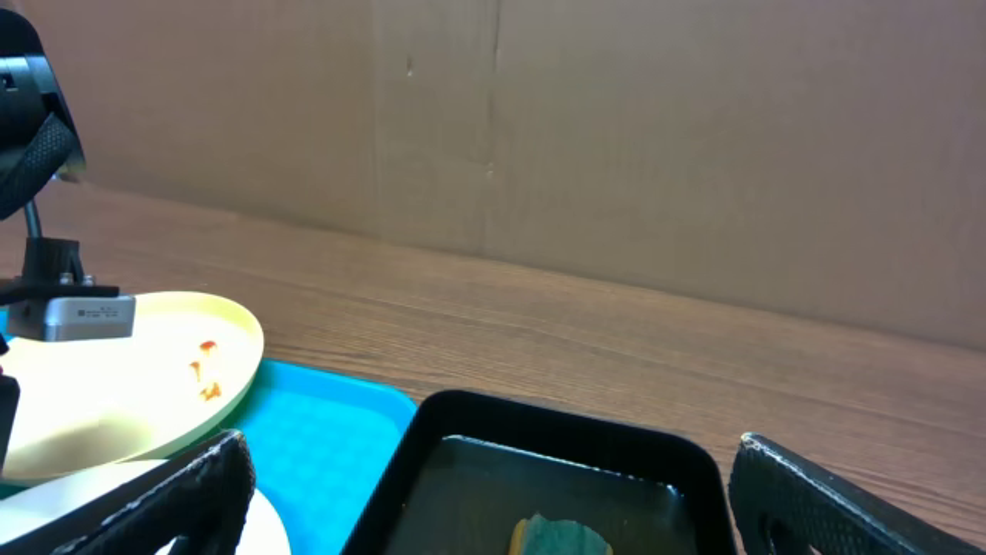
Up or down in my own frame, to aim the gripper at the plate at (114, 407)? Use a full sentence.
To aim directly at the plate at (114, 407), the end effector must shift, in its own frame, down.
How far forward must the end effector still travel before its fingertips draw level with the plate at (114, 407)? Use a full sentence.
The forward distance from the fingertips along the gripper's pointing direction to the plate at (114, 407) is 21 centimeters.
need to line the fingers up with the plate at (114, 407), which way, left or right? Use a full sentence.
Aligning the TCP with the plate at (114, 407) requires a shift to the left.
